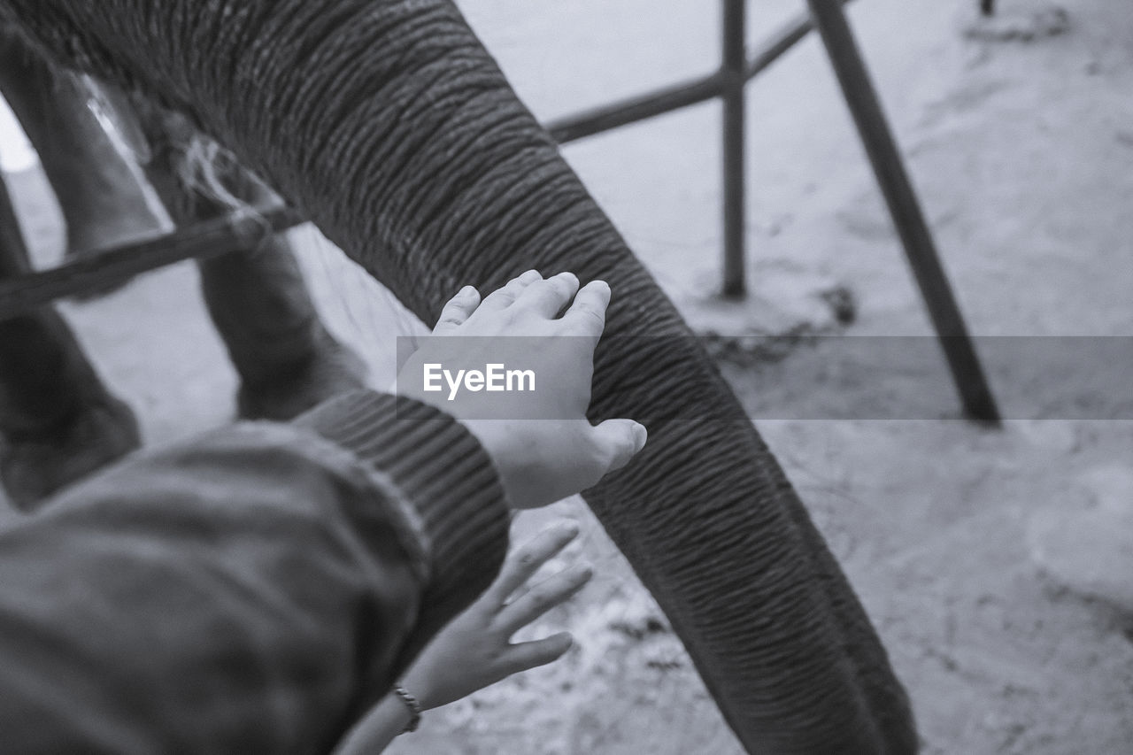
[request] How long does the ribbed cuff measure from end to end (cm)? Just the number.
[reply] 9.0
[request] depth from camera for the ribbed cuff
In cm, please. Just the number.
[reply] 53.6
